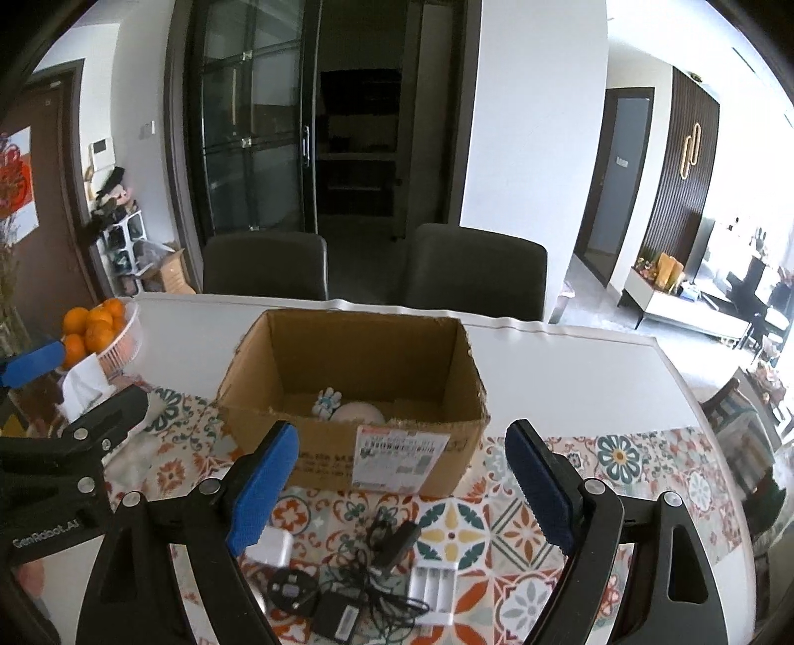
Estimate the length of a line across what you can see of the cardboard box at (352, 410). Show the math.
Physical size ≈ 19.9 cm
Endpoints: (348, 490), (359, 312)
Size in the image = √((359 - 348)² + (490 - 312)²) = 178 px
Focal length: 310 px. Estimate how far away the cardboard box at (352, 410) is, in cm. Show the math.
Depth = focal length × physical size / size in the image = 310 × 19.9 / 178 = 34.7 cm
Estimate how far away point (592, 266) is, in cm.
294.5
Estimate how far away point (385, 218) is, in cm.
315.2
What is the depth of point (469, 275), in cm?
76.3
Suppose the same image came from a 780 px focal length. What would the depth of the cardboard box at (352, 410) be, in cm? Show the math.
Depth = focal length × physical size / size in the image = 780 × 19.9 / 178 = 87.2 cm
